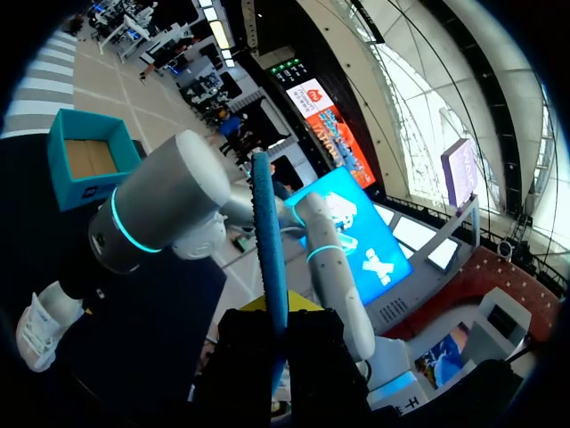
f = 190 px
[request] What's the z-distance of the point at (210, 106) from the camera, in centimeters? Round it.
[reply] 585
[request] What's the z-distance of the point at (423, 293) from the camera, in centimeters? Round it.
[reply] 190
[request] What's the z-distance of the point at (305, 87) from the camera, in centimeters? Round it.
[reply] 641
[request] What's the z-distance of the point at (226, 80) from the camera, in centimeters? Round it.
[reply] 586
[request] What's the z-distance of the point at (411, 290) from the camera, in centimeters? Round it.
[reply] 210
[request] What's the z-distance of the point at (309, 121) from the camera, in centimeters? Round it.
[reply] 689
